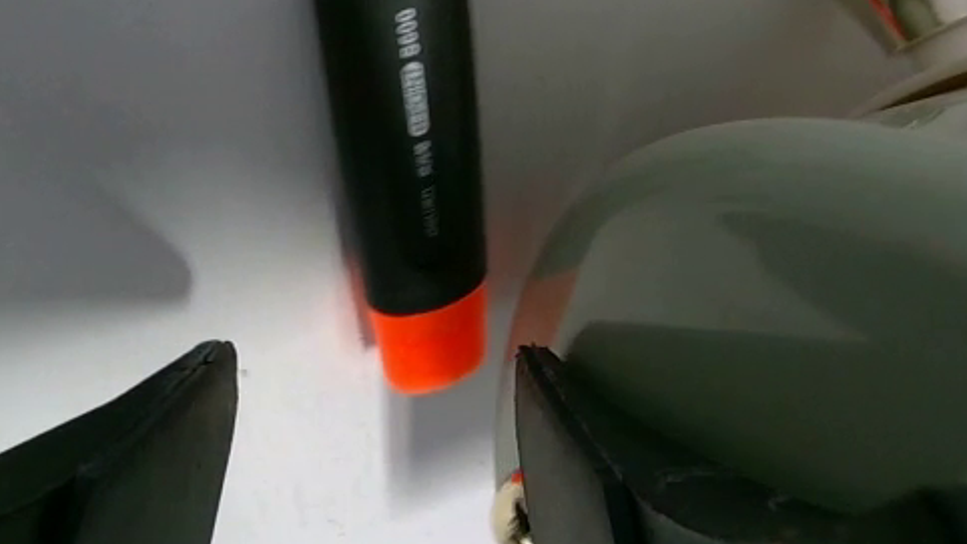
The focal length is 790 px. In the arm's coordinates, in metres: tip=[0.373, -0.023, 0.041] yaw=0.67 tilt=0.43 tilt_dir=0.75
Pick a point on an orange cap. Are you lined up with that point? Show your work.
Orange cap: at (430, 350)
Spot straight below the gripper: (318, 257)
Error right in the image ~ 0.019 m
Error up in the image ~ -0.021 m
Image right, in the arm's axes = (cos(yaw), sin(yaw)) = (cos(0.67), sin(0.67)) = (0.784, 0.621)
Image up, in the arm's axes = (-sin(yaw), cos(yaw)) = (-0.621, 0.784)
Move = error right * image right + error up * image up = 0.019 * (0.784, 0.621) + (-0.021) * (-0.621, 0.784) = (0.028, -0.005) m
Goal = tip + move = (0.373, -0.023) + (0.028, -0.005) = (0.401, -0.028) m
Length of the move = sqrt(0.028**2 + (-0.005)**2) = 0.028 m
Lined up (within 0.02 m)? 0.028 >= 0.02, so no
